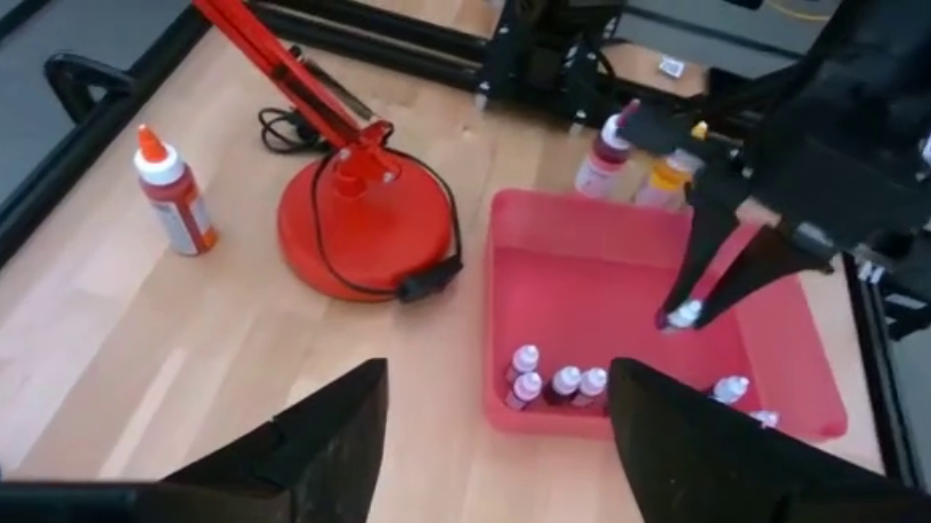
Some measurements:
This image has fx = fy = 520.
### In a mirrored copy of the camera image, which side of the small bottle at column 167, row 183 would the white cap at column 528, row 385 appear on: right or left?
Left

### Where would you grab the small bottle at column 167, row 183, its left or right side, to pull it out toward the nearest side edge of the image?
Left

